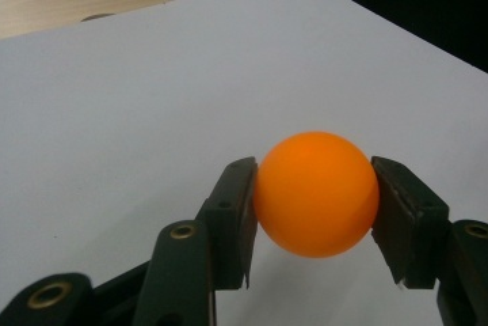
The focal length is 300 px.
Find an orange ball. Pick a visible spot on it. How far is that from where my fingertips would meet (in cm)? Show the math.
Where the fingertips would meet: at (309, 182), depth ≈ 11.4 cm
Orange ball: at (315, 197), depth ≈ 7.3 cm
Ahead = object depth - fingertip depth = 7.3 - 11.4 = -4.1 cm
Right of the fingertips ≈ -0.2 cm
Down from the fingertips ≈ 0.1 cm
Distance = √(ahead² + right² + down²) = √((-4.1)² + (-0.2)² + 0.1²) = 4.1 cm
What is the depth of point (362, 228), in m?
0.080
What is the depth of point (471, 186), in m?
0.208
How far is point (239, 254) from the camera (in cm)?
7.3
